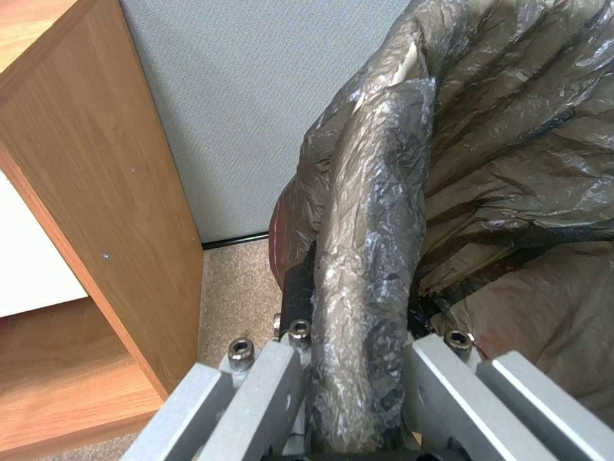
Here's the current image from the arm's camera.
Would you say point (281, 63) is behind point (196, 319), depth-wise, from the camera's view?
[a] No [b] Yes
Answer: [a]
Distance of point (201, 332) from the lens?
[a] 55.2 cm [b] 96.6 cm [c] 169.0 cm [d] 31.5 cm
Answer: [a]
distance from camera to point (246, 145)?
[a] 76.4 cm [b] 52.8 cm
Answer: [b]
